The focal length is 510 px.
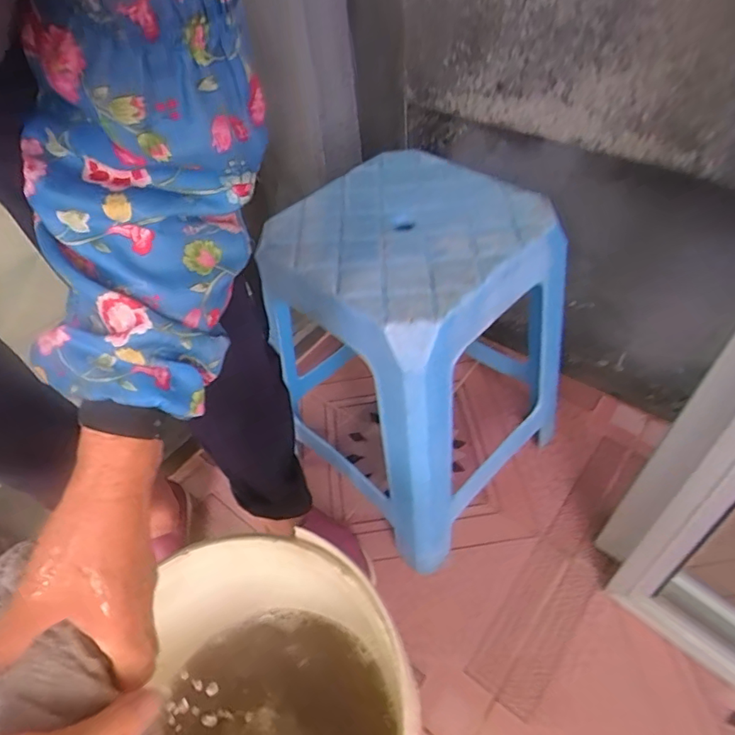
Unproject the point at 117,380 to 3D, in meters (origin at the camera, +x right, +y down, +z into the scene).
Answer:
(-0.137, 0.007, 0.277)

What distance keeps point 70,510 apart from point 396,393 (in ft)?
0.992

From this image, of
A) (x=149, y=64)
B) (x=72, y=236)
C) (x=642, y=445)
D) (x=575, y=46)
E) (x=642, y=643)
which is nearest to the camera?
(x=149, y=64)

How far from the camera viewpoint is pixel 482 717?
24.14 inches

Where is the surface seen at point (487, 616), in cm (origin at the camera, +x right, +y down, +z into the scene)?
(16.1, 33.5, 68.2)

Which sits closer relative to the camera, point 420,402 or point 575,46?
point 420,402

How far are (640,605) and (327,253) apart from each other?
57.7 cm

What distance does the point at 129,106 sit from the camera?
217 millimetres

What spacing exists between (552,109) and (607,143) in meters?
0.080

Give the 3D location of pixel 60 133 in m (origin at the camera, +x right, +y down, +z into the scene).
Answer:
(-0.153, -0.116, 0.252)

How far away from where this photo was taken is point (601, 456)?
2.639ft

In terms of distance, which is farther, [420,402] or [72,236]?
[420,402]

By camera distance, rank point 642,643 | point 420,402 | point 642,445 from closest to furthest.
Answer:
1. point 420,402
2. point 642,643
3. point 642,445

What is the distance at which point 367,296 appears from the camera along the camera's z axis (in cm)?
49.2

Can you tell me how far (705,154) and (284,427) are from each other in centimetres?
55.8

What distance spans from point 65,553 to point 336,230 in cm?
40.9

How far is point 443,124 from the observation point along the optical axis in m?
0.749

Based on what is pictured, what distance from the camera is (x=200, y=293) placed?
0.962 feet

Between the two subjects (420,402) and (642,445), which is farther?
(642,445)

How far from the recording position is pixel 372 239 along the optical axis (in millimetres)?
548

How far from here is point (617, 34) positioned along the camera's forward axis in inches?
20.70

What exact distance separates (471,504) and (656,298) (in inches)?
15.46

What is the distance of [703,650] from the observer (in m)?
0.597
